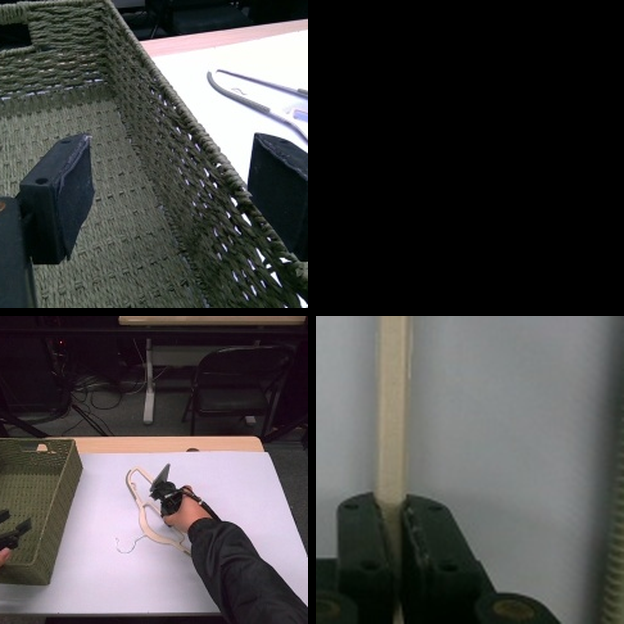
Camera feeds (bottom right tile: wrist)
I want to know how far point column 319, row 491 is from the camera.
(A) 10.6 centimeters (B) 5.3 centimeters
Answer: (A)
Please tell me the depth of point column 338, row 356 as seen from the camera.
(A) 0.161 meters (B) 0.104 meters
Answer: (B)
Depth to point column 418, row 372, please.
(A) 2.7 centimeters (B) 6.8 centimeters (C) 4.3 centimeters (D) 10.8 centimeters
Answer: (D)
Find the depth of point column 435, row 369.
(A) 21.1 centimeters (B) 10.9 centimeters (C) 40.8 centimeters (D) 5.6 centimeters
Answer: (B)
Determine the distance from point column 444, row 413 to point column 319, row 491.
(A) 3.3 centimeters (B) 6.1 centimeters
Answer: (A)
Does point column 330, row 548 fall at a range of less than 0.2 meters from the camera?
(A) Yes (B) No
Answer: (A)
